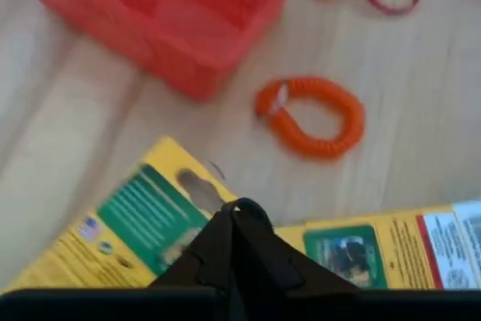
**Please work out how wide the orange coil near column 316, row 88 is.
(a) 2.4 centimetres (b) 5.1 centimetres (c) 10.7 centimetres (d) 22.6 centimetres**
b

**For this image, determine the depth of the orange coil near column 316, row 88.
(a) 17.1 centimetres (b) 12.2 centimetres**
a

